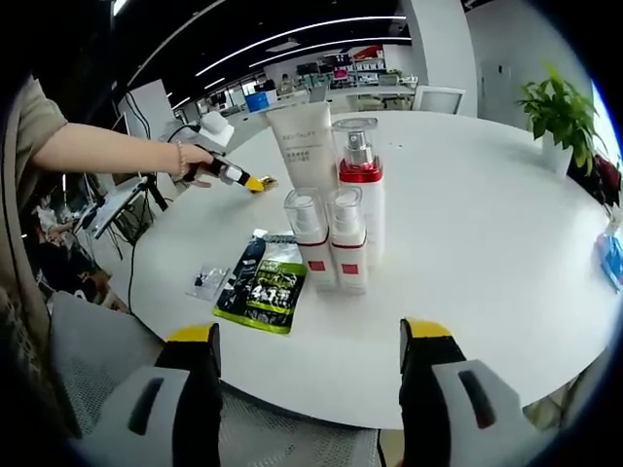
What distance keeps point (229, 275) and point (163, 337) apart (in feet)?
0.490

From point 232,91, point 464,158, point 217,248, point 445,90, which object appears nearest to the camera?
point 217,248

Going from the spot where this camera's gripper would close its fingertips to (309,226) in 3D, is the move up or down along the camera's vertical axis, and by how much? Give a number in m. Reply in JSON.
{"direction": "up", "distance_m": 0.061}

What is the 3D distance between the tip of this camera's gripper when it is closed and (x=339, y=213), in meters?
0.074

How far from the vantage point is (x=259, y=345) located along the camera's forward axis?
0.639 feet

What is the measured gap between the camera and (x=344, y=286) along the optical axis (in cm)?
20.9

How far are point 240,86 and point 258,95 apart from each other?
3.051 meters

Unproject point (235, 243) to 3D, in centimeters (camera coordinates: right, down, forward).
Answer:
(-12.8, 1.8, 33.8)

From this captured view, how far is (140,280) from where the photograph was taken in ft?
1.070

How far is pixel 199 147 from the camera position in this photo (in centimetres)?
33.3

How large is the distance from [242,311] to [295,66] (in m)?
5.832

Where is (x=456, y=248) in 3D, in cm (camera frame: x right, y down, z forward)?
(19.4, 2.0, 22.2)

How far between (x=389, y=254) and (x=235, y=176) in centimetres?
31.7

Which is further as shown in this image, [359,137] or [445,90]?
[445,90]

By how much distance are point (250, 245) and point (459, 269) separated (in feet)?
0.995

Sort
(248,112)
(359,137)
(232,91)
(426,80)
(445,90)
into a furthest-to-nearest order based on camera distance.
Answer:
(232,91) → (248,112) → (426,80) → (445,90) → (359,137)

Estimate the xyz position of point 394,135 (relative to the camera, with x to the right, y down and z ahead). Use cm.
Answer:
(27.2, -31.3, 56.3)

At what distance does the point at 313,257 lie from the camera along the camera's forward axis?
0.613 ft

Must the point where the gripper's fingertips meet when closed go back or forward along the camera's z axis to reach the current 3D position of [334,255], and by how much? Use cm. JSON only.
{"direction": "forward", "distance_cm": 5.4}

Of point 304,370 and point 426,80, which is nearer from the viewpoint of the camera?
point 304,370

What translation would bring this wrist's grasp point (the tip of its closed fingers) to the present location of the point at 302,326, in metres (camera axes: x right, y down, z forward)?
(-0.019, 0.044, 0.076)

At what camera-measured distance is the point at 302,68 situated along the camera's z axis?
389.5cm

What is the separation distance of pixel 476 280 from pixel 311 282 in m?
0.206

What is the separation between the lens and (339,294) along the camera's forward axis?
22.3cm

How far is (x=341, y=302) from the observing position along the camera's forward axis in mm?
216

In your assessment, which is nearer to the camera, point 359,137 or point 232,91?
point 359,137

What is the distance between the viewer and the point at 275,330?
205 millimetres
